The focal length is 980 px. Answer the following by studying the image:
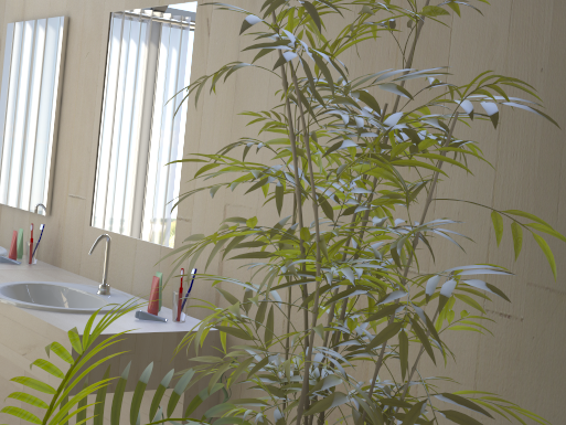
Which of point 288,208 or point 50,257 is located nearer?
point 288,208

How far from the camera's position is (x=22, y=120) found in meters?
4.45

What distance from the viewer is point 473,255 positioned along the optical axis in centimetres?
233

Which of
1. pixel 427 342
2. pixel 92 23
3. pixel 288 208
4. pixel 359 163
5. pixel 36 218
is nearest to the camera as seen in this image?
pixel 427 342

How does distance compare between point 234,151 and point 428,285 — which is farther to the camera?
point 234,151

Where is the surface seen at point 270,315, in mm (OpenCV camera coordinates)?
(-26, 214, 2069)

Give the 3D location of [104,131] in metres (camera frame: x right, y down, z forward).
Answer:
(-0.71, -0.32, 3.86)

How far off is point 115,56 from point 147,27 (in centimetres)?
26

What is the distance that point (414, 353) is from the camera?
8.12 ft

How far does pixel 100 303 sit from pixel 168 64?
880mm

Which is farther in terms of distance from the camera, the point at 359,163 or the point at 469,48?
the point at 469,48

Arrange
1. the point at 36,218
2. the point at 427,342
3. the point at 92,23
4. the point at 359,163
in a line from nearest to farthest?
the point at 427,342, the point at 359,163, the point at 92,23, the point at 36,218

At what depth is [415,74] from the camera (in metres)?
1.60

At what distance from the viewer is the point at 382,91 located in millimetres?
2596

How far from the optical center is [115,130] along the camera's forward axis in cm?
378

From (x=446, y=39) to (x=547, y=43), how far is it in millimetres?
306

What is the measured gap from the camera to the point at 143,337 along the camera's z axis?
294 cm

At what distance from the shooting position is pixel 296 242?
186 centimetres

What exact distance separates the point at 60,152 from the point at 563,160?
8.40 feet

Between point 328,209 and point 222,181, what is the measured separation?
55.5 inches

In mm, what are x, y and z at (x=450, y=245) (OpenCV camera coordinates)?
(404, 78, 2391)

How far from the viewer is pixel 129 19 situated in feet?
12.2

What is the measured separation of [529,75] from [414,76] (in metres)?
0.73
